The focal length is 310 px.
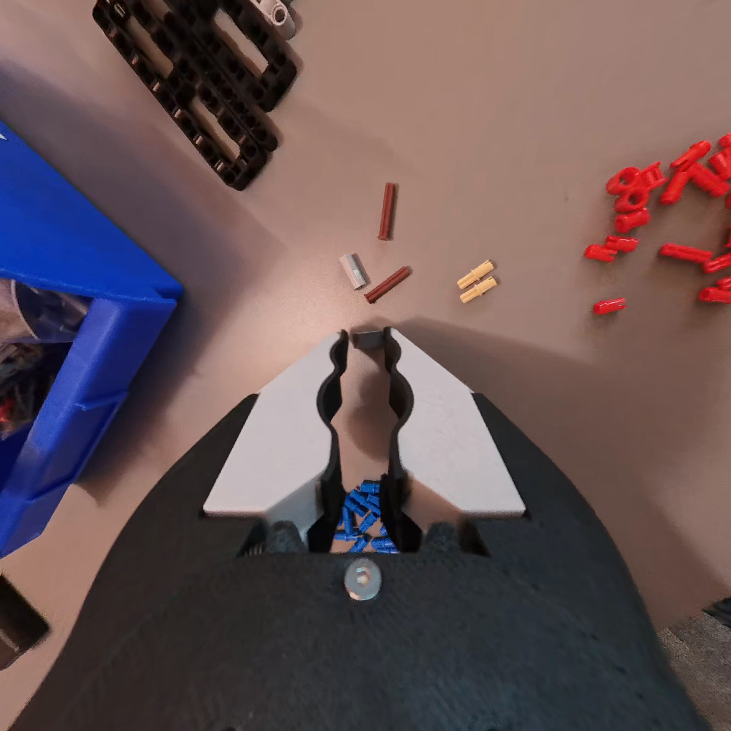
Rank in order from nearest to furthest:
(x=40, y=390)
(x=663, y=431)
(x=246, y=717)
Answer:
(x=246, y=717)
(x=663, y=431)
(x=40, y=390)

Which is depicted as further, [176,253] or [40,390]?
[40,390]

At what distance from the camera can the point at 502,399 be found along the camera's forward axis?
14.8 cm

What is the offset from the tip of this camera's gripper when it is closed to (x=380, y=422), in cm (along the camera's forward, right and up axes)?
(1.3, 0.8, -4.6)

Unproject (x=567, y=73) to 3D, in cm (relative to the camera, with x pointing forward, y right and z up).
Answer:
(11.7, 7.7, 11.2)

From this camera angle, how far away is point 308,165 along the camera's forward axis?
0.146 metres

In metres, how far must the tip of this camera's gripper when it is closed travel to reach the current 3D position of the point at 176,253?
0.117

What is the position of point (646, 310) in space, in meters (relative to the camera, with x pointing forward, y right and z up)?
(0.127, 0.117, 0.023)

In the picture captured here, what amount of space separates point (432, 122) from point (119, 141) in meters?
0.164

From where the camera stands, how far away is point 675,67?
0.110 metres

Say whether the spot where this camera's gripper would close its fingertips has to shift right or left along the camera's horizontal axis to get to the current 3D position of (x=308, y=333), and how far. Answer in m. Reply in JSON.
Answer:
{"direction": "left", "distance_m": 0.031}

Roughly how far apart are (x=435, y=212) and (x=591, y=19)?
82 mm

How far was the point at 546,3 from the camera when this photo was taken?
11.4cm

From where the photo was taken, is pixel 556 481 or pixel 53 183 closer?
pixel 556 481

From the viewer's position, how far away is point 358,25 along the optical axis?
0.129 meters

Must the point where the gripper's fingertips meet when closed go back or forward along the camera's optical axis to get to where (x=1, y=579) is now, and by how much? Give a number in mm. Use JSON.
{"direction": "forward", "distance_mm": 125}

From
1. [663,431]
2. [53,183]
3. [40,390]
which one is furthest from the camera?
[40,390]

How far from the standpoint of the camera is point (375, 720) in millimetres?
37

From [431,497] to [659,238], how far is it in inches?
5.53

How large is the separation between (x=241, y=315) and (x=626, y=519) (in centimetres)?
22.0

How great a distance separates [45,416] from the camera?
14.6 centimetres

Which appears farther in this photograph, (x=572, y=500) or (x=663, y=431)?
(x=663, y=431)

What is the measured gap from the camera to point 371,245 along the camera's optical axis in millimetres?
147

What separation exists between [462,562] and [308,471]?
0.036 m

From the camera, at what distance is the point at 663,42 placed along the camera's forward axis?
0.359 ft

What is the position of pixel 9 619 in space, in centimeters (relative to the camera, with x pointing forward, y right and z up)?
(26.7, -30.9, -22.1)

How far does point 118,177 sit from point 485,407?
0.221 metres
